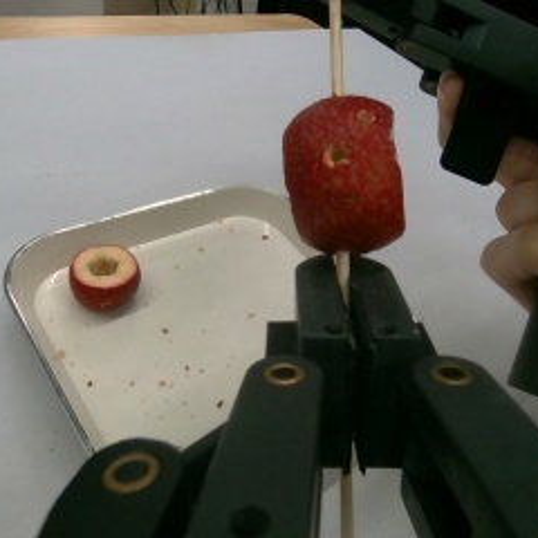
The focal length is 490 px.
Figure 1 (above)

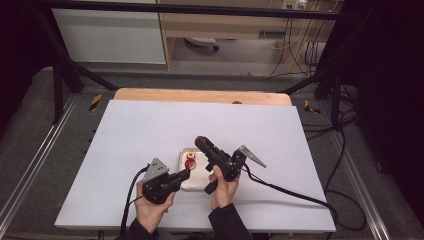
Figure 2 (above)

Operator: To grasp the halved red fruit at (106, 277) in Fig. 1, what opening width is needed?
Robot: Side to side, the width of the halved red fruit at (106, 277) in Fig. 1 is about 2.8 cm.
